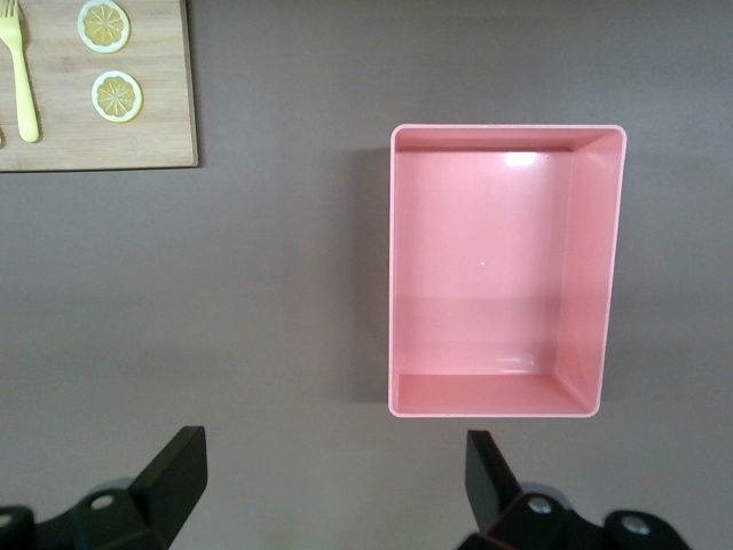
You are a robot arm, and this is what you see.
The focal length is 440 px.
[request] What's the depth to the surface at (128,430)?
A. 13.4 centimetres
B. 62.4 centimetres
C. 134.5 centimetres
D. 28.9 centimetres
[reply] B
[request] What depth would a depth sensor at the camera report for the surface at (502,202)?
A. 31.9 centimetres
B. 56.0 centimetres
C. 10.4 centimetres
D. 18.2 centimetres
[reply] B
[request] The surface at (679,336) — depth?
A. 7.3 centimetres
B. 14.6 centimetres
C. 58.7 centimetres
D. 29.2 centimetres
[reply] C
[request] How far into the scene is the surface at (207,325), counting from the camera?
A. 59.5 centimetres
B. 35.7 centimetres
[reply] A
